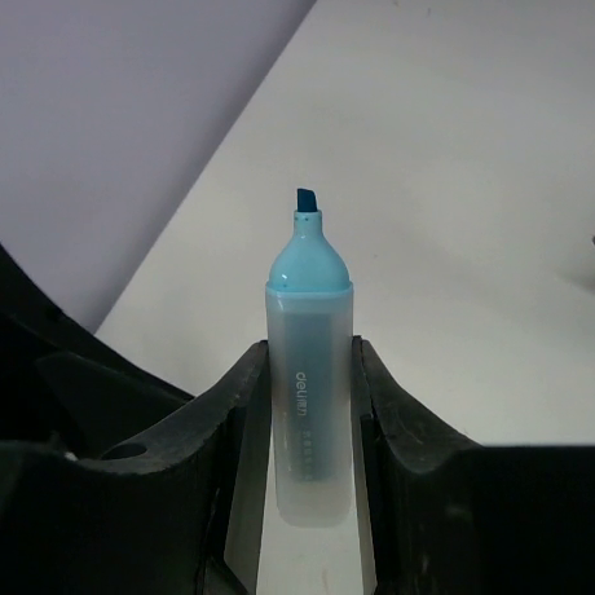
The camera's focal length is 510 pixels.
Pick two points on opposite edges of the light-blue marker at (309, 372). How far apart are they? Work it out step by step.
Physical span: about 10.0 cm
Edge pixels: (309, 190), (309, 525)
Span in pixels = 525 - 190 = 335 px
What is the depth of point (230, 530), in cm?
8.0
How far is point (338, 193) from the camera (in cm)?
48.0
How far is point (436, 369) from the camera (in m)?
0.362
